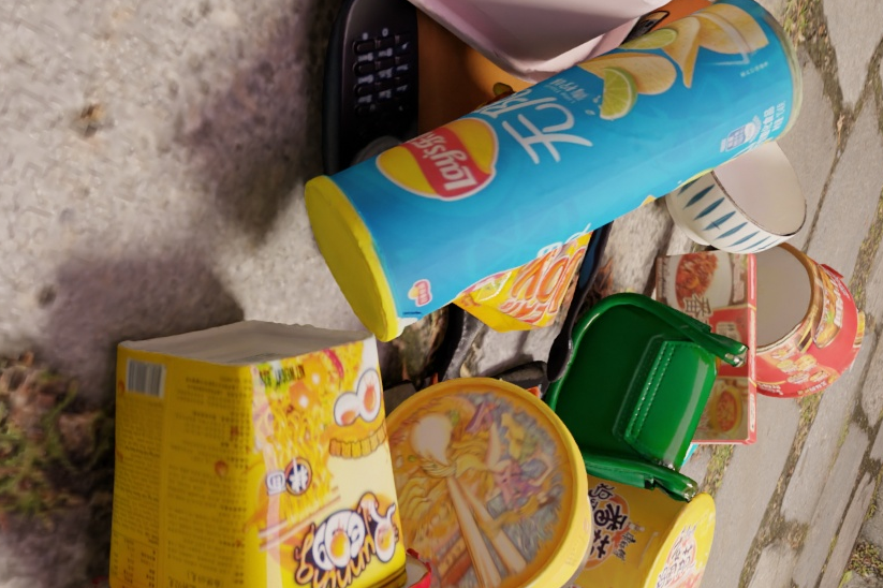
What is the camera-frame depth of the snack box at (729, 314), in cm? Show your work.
Edges: (704, 250), (706, 445)
Real size across the line of sight ≈ 15.4 cm
Size in pixels = √((706 - 704)² + (445 - 250)²) = 195 px
Focal length ≈ 980 px
Distance from the camera = focal length × real size / size in pixels = 980 × 15.4 / 195 = 77.4 cm
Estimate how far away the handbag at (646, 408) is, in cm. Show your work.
Edges: (668, 306), (606, 479)
Real size across the line of sight ≈ 13.1 cm
Size in pixels = √((668 - 606)² + (479 - 306)²) = 184 px
Distance from the camera = focal length × real size / size in pixels = 980 × 13.1 / 184 = 69.8 cm
